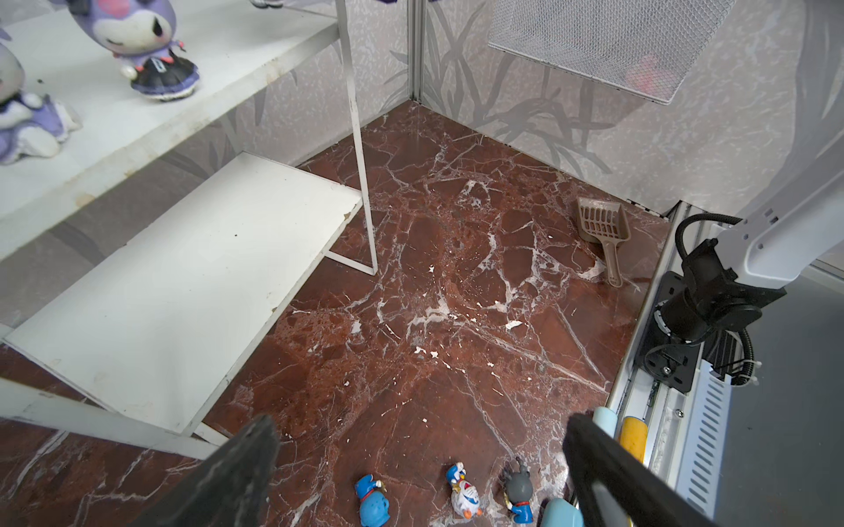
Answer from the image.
Q: Could you work out how far sideways the hand has to go to line up with the blue toy at (373,502)? Reply in plain English.
A: With respect to the gripper tips, the lateral displacement of the blue toy at (373,502) is 4.7 cm to the left.
Q: Work out how far the gripper fingertips are from the purple-bowed black-and-white plastic figurine at (130,26). Reply in plain English.
A: The purple-bowed black-and-white plastic figurine at (130,26) lies roughly 20.1 cm from the fingertips.
Q: Up-down offset from the TCP line to the blue toy at (373,502), per the wrist camera? Reply in plain English.
A: In the wrist view, the vertical jog that puts the tool tip in line with the blue toy at (373,502) is 26.6 cm down.
Q: how far ahead along the gripper direction is the blue toy at (373,502)
Reply in plain English.
A: Along the gripper's pointing direction, the blue toy at (373,502) lies ahead of the fingertips by 11.3 cm.
